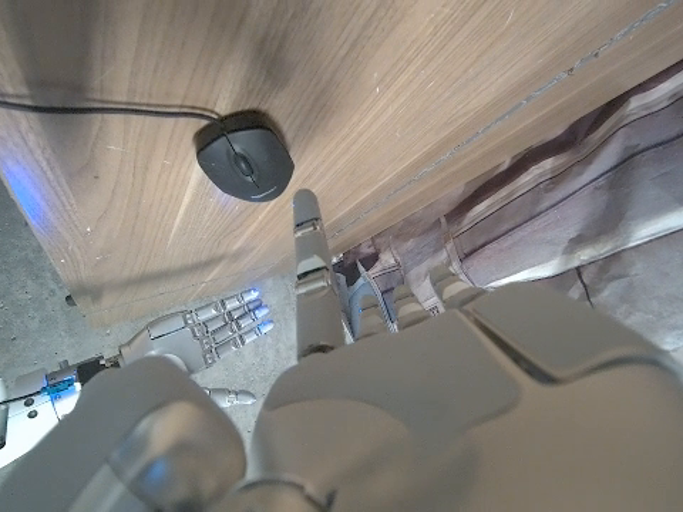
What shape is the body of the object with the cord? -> It is a rounded oval shape.
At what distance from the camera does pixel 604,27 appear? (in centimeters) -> 28.3 centimeters
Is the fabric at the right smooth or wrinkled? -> The fabric is wrinkled.
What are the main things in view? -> Computer mouse, wooden table, robot hands, crumpled fabric
